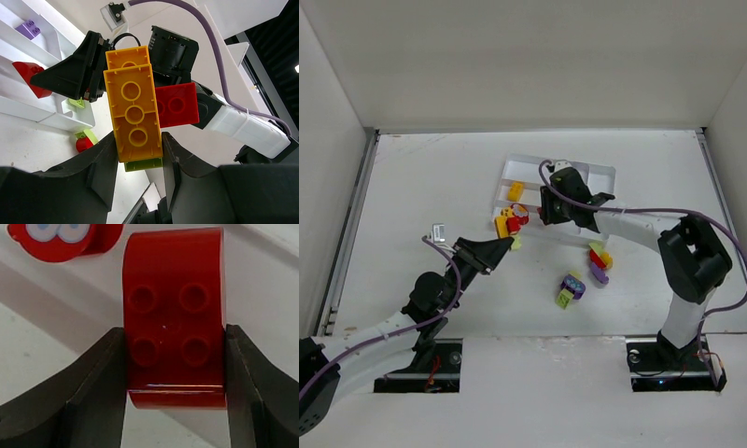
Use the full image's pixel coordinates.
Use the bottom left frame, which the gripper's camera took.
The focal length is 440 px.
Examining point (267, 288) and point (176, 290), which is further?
point (267, 288)

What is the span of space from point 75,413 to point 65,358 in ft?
0.504

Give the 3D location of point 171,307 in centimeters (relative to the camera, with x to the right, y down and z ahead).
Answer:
(0.7, -0.9, 13.5)

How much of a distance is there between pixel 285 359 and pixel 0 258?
0.149m

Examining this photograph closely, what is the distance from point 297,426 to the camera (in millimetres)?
68

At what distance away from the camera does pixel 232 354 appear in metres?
0.116

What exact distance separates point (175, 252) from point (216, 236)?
0.015 meters

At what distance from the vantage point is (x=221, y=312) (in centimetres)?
13.2

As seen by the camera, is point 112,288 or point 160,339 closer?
point 160,339

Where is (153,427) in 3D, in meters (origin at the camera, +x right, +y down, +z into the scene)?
(0.003, 0.045, 0.228)

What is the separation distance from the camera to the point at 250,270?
0.191 meters

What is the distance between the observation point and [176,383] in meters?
0.137

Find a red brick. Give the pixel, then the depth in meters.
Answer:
(173,309), 0.135 meters

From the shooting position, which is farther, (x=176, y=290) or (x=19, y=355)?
(x=19, y=355)

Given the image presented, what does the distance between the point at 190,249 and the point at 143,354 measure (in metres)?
0.036

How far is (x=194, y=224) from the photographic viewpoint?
19.4 centimetres

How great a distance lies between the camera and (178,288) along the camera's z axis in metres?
0.134

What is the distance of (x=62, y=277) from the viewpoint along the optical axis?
0.221m
